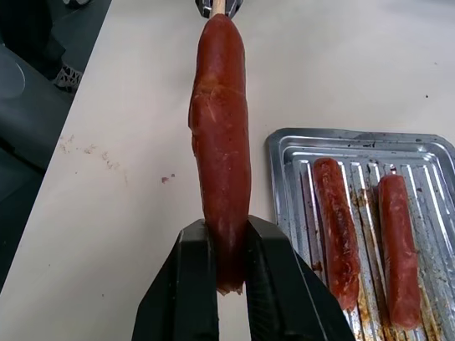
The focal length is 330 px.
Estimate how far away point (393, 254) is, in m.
0.193
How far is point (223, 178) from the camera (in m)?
0.088
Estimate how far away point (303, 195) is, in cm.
21.7
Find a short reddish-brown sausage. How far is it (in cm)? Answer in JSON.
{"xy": [221, 158], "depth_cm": 8.9}
